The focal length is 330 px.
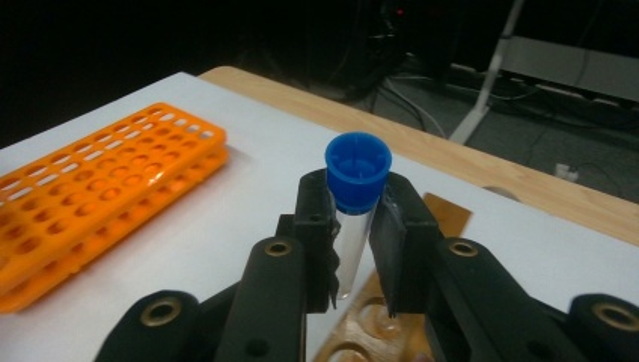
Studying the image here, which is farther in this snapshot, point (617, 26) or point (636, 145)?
point (636, 145)

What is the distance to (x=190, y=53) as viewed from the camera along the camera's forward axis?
1.38 meters

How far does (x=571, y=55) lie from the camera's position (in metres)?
1.31

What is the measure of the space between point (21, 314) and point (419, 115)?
1.67 m

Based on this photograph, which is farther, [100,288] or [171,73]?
[171,73]

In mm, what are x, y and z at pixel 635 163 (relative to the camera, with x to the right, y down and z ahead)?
(1350, -72, 1390)

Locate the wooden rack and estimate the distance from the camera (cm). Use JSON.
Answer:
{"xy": [362, 332], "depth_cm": 16.7}

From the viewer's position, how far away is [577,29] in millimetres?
1442

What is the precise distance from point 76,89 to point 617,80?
6.437ft

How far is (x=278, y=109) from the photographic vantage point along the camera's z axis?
0.49 meters

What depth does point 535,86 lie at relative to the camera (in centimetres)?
182.0

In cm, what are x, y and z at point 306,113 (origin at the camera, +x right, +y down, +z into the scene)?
(-1.9, -10.5, 52.0)

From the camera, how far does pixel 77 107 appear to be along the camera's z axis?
105.1 centimetres

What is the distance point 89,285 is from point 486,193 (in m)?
0.40

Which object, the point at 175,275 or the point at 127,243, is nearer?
the point at 175,275

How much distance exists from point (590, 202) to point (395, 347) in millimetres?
357

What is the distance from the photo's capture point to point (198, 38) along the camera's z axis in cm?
139.0

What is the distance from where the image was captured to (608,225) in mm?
353
